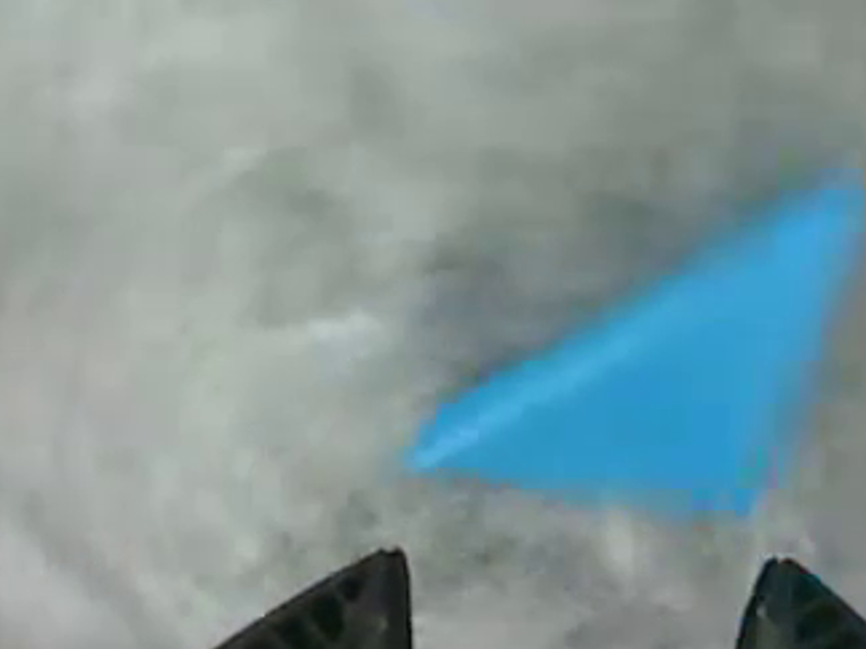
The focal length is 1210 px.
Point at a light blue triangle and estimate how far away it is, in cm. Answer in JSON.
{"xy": [666, 377], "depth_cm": 11.3}
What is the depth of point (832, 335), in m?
0.125
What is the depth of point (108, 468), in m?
0.134
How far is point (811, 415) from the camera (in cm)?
12.8
